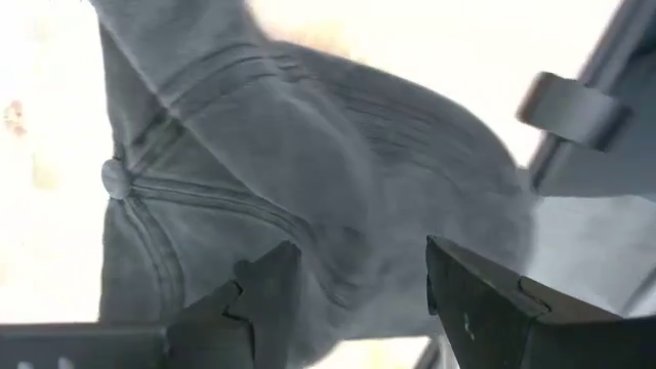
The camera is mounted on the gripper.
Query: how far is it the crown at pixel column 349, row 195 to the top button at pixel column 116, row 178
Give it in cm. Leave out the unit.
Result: 10.5
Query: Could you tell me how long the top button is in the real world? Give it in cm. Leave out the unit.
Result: 1.9
